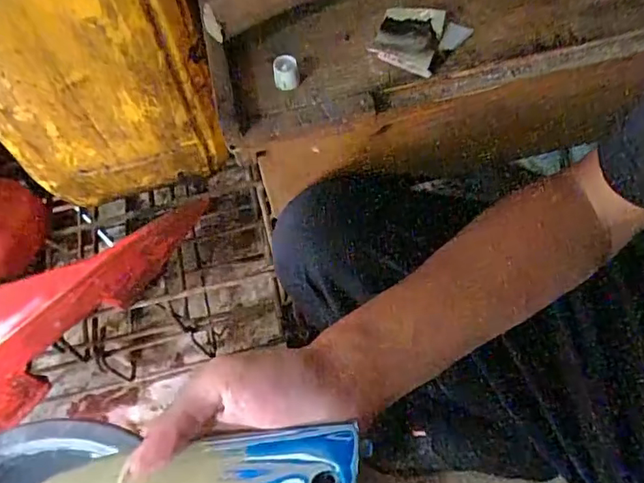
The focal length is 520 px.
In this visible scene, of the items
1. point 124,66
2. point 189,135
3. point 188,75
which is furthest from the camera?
point 189,135

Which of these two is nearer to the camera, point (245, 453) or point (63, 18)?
point (245, 453)

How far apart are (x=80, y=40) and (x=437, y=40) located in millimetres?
275

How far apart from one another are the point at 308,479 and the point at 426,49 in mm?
281

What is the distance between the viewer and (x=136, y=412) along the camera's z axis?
2.285 feet

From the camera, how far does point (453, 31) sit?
0.37 m

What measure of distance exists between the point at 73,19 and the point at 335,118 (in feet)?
0.72

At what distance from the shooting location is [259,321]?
748mm

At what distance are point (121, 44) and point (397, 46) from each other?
226 millimetres

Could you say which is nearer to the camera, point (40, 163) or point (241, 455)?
point (241, 455)

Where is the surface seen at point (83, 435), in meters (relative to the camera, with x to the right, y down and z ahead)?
(-0.209, 0.169, 0.452)

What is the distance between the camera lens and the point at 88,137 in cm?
49.0

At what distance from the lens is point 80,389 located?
2.351ft

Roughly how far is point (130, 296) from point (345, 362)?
32.3 centimetres

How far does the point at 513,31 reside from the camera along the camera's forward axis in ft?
1.21

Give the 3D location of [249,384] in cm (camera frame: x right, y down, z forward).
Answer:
(-3.6, 7.1, 25.8)

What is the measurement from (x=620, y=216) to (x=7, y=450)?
0.53 metres

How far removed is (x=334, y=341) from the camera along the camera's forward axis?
287 millimetres

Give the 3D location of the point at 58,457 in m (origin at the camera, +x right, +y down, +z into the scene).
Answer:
(-0.240, 0.197, 0.473)

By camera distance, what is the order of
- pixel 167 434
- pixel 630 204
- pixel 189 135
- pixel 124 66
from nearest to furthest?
pixel 167 434 → pixel 630 204 → pixel 124 66 → pixel 189 135

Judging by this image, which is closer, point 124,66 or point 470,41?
point 470,41

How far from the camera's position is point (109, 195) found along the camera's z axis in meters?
0.58

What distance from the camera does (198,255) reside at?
2.504 feet
